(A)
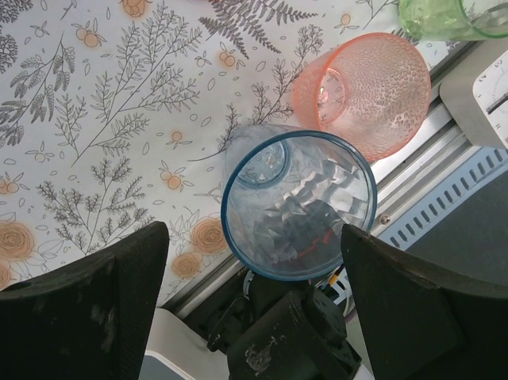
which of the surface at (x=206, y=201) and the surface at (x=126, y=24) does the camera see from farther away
the surface at (x=206, y=201)
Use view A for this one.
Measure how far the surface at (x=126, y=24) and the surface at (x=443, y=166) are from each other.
12.9 in
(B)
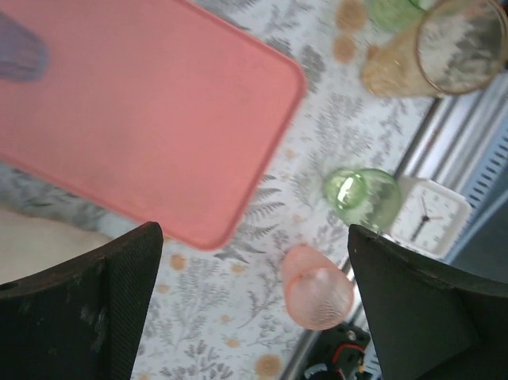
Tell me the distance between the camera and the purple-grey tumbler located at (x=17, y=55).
12.7 in
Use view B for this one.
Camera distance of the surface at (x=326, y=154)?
16.2 in
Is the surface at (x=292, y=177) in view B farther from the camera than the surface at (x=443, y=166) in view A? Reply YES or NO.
YES
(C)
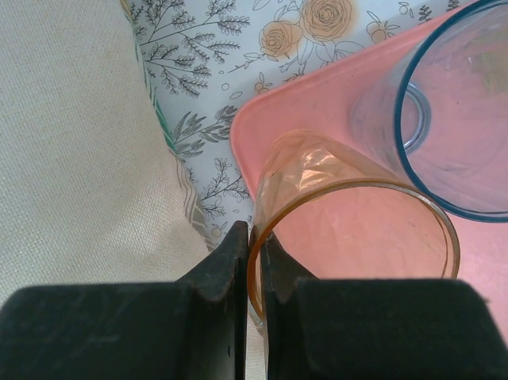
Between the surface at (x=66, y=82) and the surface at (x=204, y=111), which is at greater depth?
the surface at (x=204, y=111)
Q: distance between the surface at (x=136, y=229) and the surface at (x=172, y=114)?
5.0 in
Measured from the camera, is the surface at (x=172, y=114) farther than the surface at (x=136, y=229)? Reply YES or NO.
YES
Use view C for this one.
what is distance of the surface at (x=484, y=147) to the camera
9.6 in
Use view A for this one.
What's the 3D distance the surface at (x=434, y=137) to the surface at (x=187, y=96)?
9.7 in
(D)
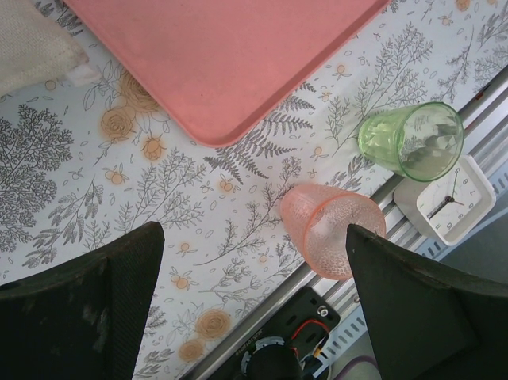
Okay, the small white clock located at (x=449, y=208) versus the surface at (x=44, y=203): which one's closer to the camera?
the surface at (x=44, y=203)
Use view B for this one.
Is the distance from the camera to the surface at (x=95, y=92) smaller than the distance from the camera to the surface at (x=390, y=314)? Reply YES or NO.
NO
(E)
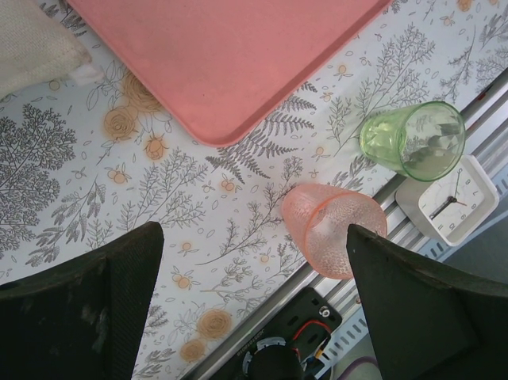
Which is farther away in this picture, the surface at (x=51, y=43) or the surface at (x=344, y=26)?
the surface at (x=344, y=26)
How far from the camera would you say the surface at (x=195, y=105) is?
11.8 in
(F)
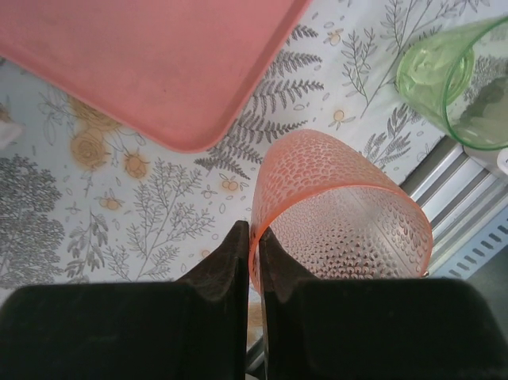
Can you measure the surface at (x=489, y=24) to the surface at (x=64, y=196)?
12.6 in
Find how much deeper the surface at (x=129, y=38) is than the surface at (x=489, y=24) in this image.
2.2 in
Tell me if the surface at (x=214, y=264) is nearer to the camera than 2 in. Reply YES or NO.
NO
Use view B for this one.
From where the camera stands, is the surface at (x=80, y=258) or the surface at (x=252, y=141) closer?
the surface at (x=80, y=258)
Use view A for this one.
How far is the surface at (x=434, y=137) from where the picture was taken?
12.3 in
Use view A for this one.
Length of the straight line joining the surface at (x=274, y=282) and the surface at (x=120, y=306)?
8.1 in
